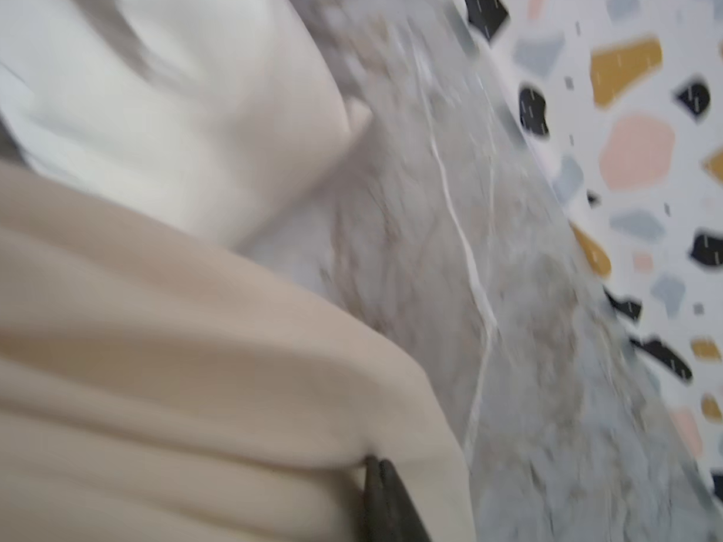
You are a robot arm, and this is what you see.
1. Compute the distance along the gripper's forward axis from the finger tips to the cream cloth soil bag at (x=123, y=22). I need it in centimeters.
about 10.7 cm
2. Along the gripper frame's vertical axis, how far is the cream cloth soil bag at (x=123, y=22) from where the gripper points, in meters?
up: 0.095 m
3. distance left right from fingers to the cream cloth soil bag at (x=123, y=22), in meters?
left: 0.083 m
